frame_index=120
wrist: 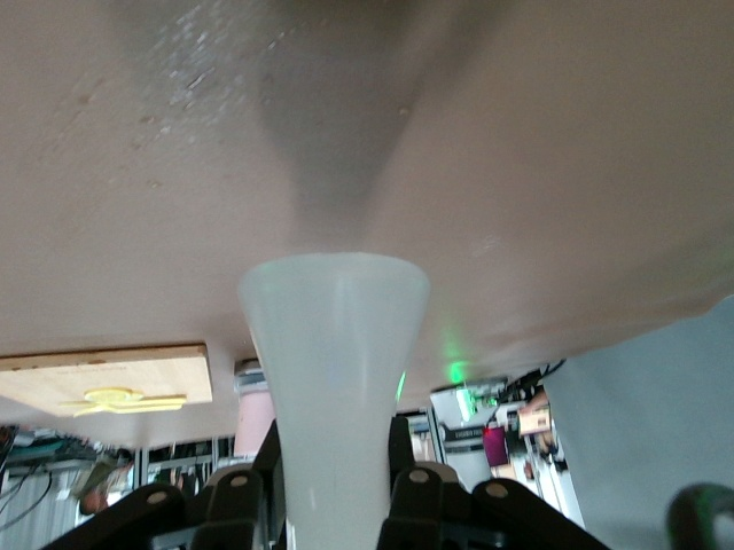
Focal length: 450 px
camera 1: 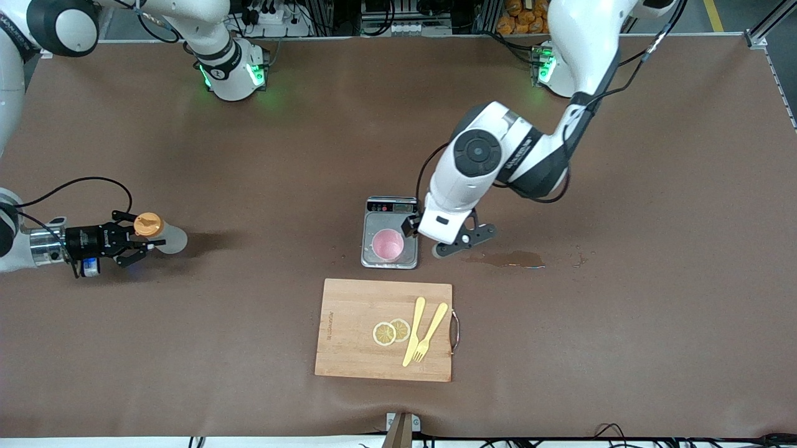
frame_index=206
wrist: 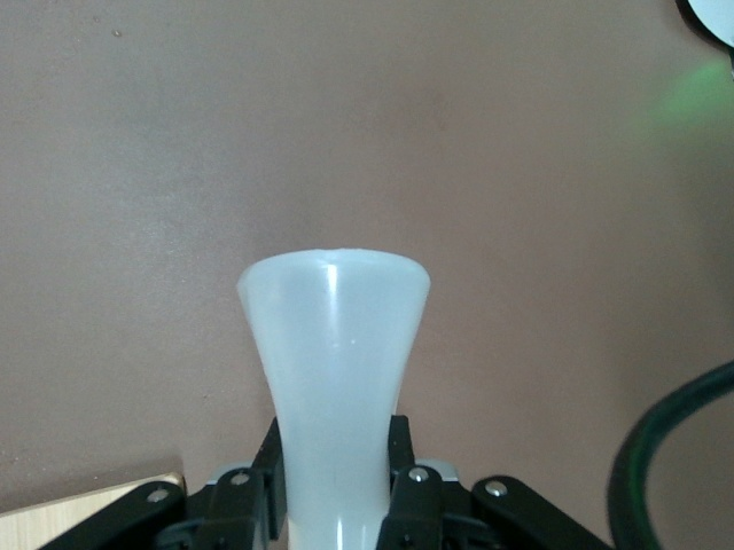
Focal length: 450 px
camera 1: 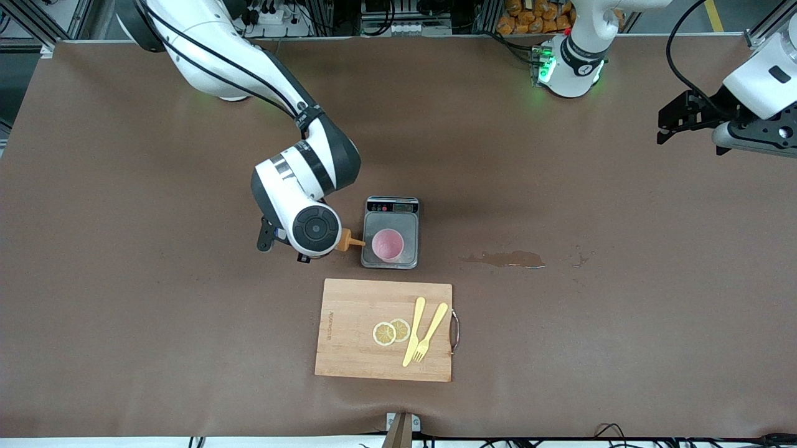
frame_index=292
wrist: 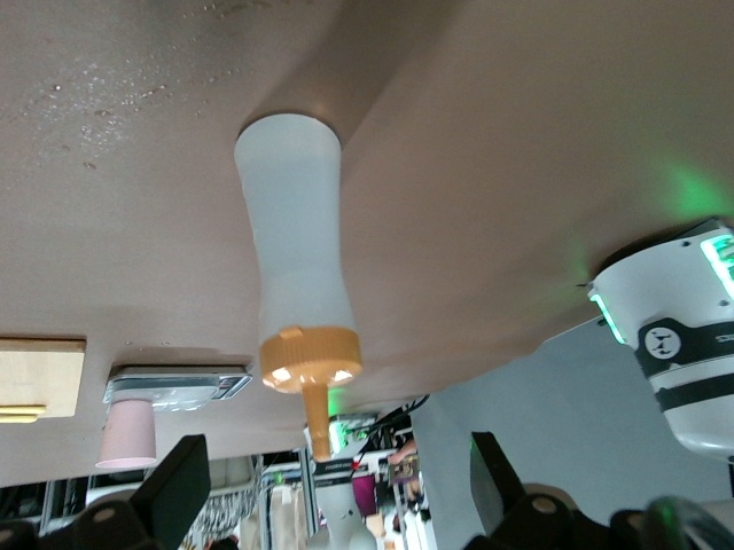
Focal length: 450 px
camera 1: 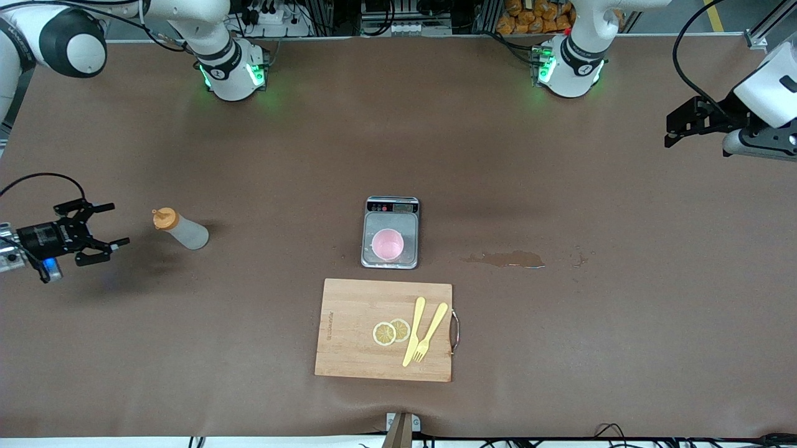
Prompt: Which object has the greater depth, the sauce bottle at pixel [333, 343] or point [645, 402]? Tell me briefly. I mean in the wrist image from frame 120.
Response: Point [645, 402], I'd say.

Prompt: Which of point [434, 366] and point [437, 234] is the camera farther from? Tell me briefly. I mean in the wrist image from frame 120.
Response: I'd go with point [434, 366].

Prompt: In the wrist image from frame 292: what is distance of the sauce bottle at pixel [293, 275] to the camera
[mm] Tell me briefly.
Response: That's 233 mm.

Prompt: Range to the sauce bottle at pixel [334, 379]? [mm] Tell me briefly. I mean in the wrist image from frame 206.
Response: Maybe 135 mm.

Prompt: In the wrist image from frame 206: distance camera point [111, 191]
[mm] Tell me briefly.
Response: Point [111, 191] sits about 305 mm away.

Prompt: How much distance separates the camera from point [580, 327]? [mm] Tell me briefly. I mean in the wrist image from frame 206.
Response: That's 371 mm.

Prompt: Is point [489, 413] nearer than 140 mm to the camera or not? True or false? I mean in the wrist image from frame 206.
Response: False.

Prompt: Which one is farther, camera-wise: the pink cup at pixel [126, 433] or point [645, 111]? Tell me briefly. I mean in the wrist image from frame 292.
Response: The pink cup at pixel [126, 433], by depth.

